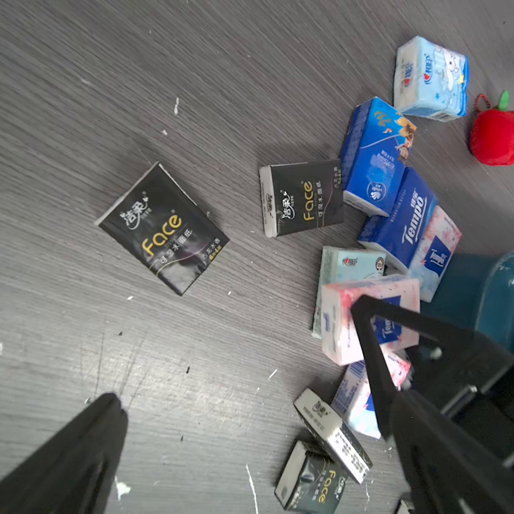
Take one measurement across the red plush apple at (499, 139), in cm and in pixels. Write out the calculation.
True size ≈ 7.5 cm
Endpoints: (495, 165), (508, 94)
Size in the image = √((508 - 495)² + (165 - 94)²) = 72 px
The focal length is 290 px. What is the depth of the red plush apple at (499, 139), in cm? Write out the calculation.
Depth = focal length × true size / size in the image = 290 × 7.5 / 72 = 30.2 cm
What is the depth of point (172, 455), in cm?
20.9
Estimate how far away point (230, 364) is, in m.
0.221
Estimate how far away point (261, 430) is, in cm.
24.2
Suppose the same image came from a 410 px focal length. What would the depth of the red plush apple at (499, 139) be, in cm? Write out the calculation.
Depth = focal length × true size / size in the image = 410 × 7.5 / 72 = 42.7 cm
